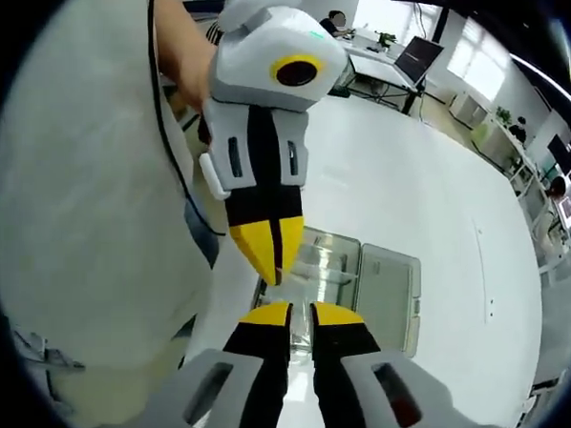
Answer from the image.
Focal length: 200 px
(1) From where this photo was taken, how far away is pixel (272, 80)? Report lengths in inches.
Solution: 3.7 inches
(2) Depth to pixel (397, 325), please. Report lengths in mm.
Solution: 232 millimetres
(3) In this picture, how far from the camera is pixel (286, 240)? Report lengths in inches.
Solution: 5.3 inches
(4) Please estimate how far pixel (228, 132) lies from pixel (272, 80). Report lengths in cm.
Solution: 4.2 centimetres
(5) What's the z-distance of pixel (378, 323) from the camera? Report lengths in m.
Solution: 0.234 metres
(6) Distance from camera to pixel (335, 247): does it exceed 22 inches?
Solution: no
